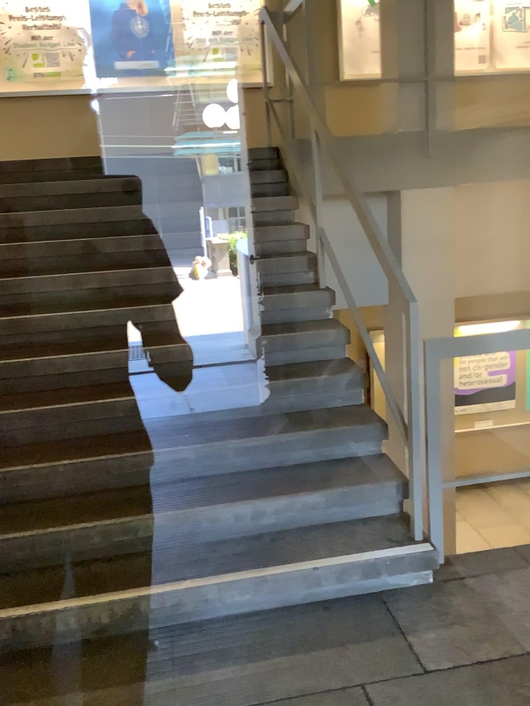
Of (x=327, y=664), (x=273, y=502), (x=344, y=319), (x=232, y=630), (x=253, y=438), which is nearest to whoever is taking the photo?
(x=327, y=664)

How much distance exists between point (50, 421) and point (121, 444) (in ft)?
0.50

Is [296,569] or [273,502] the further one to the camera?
[273,502]

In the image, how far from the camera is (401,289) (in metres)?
2.69

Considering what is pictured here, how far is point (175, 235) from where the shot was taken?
4464 millimetres

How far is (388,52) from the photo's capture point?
4.66 metres

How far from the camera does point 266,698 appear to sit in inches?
87.6

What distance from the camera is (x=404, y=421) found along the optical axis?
2.94m

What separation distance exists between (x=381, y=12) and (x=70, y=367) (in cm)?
406

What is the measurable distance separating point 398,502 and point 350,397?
0.61 metres

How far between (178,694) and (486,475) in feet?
4.88

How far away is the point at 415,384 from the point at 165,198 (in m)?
2.56

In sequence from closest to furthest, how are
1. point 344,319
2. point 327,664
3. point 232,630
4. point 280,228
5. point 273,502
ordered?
point 327,664, point 232,630, point 273,502, point 344,319, point 280,228

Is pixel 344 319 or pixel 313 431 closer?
pixel 313 431

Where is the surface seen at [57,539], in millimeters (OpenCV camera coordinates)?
(-781, 701, 2710)

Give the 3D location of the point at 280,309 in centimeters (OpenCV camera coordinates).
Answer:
(8, -24, 390)

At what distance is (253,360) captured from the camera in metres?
3.64

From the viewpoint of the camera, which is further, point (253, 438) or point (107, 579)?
point (253, 438)

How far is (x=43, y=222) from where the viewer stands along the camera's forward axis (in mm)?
1123

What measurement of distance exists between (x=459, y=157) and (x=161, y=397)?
9.29 feet

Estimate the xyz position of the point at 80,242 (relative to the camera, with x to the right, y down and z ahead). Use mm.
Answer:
(-293, -176, 1149)

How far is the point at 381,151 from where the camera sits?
472cm

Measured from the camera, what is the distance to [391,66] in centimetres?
467
